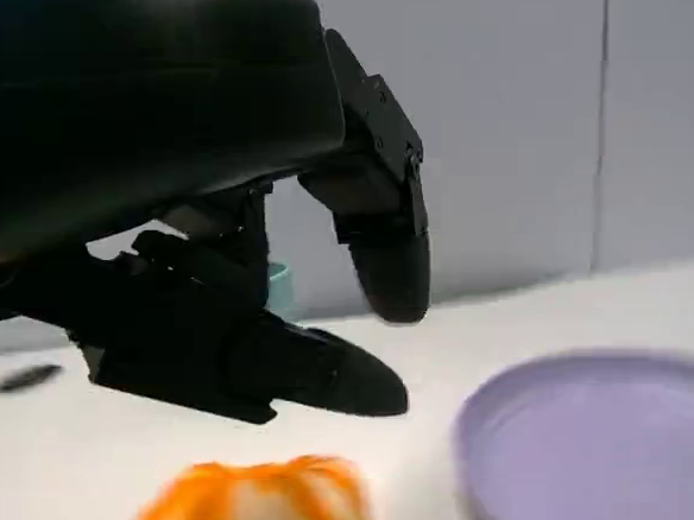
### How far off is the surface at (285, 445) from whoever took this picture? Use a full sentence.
The scene depth at the surface at (285, 445) is 29.2 cm.

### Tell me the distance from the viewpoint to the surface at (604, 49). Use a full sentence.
Measured from the camera, the surface at (604, 49) is 42.8 cm away.

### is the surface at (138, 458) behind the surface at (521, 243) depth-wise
No.

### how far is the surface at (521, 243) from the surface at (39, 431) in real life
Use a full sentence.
The distance of the surface at (39, 431) from the surface at (521, 243) is about 45.6 cm.

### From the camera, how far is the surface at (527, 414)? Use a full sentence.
The surface at (527, 414) is at a depth of 28.1 cm.

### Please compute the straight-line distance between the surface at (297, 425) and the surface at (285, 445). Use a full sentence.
From the surface at (297, 425) to the surface at (285, 445) it is 2.1 cm.

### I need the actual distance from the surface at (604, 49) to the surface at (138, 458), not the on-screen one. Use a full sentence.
In the real scene, the surface at (604, 49) and the surface at (138, 458) are separated by 50.7 cm, point to point.

